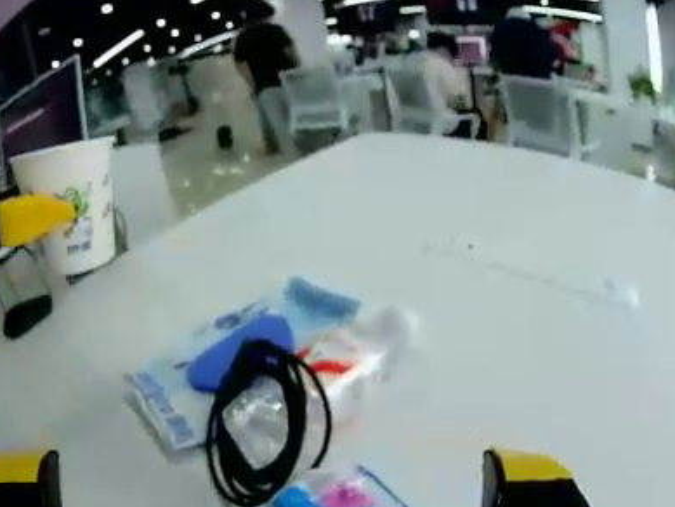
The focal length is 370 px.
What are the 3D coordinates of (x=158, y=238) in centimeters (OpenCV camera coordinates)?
(-31.7, -3.2, 60.5)

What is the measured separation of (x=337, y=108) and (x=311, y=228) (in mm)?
2524

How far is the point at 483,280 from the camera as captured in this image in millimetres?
393

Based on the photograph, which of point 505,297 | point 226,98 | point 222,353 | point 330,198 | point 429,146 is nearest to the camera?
point 222,353

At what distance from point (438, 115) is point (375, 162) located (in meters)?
1.729

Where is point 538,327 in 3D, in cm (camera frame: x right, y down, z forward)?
(20.1, 6.4, 31.9)

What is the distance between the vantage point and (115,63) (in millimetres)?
4121

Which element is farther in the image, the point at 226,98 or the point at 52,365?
the point at 226,98

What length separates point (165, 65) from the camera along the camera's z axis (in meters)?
4.535

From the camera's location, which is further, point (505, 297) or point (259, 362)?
point (505, 297)

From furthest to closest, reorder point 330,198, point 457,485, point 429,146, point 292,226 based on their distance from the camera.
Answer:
1. point 429,146
2. point 330,198
3. point 292,226
4. point 457,485

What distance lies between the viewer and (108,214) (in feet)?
0.651

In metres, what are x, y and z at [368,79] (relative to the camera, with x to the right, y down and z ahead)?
(0.339, -1.583, 3.093)

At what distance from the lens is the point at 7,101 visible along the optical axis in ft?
1.703

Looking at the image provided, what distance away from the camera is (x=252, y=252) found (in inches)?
19.95

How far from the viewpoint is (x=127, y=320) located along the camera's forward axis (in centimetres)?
39.6

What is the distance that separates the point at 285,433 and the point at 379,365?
0.282 feet

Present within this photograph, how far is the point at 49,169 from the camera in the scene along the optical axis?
156mm

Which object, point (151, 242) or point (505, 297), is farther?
point (151, 242)

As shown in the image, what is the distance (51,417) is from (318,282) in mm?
334

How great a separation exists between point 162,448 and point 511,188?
0.663m

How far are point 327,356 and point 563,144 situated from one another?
1939 millimetres

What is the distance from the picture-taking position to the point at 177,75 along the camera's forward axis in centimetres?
465.4
